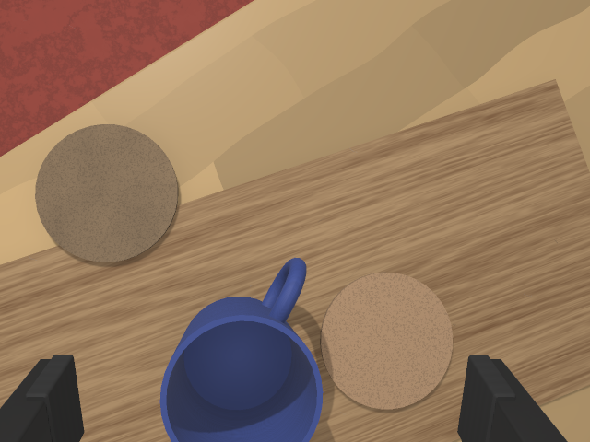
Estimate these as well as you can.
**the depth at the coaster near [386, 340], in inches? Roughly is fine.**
14 in

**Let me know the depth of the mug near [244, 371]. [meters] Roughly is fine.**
0.35 m

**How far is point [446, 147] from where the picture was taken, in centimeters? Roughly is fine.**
39 cm

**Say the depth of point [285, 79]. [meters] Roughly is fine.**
0.38 m

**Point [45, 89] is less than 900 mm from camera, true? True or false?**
false

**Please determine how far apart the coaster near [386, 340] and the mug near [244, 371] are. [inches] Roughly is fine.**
4 in

